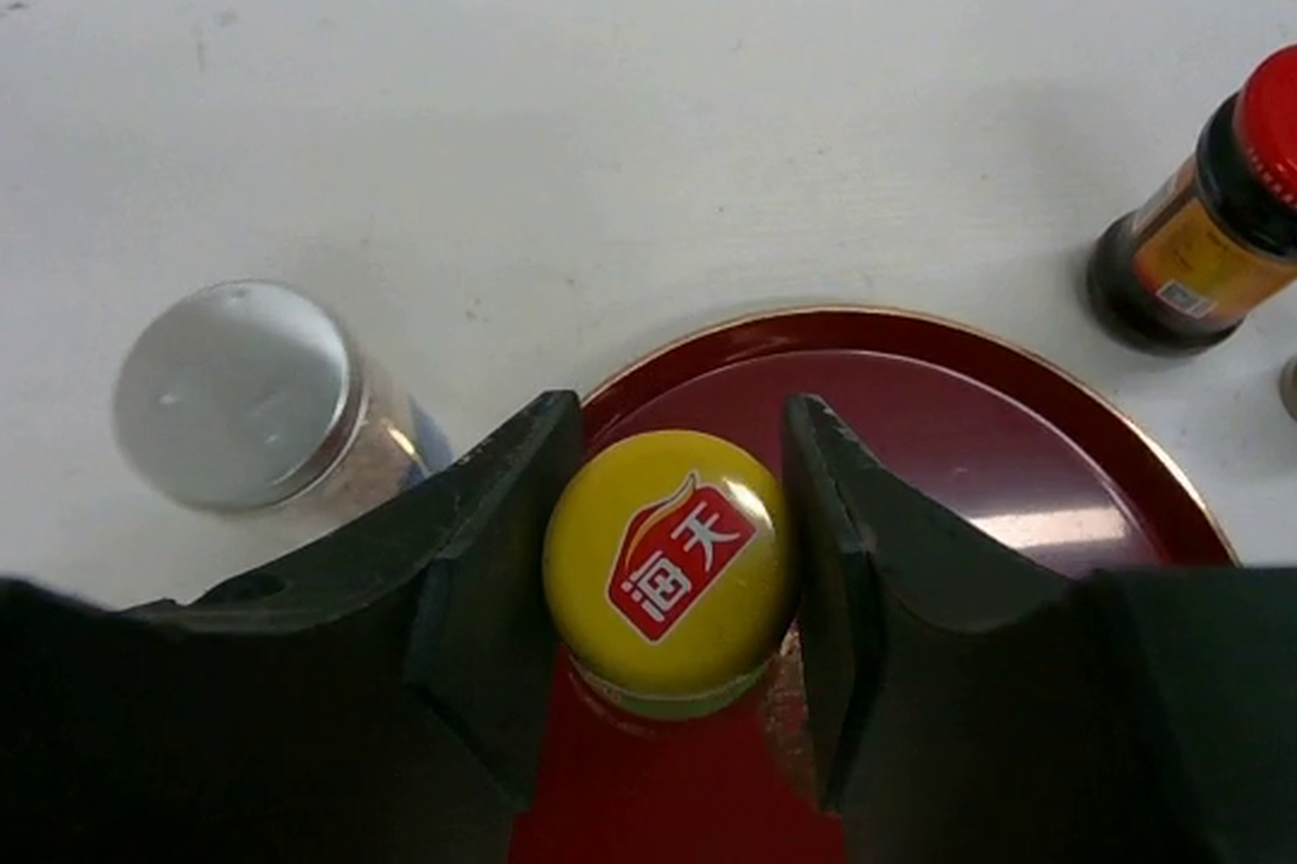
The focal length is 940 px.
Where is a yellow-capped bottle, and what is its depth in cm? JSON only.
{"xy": [670, 545], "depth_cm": 11.6}
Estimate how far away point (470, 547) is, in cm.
8.5
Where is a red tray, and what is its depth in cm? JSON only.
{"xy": [963, 412], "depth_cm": 38.6}
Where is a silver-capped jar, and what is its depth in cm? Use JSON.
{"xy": [249, 407], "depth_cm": 22.8}
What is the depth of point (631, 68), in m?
0.447
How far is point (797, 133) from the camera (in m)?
0.437
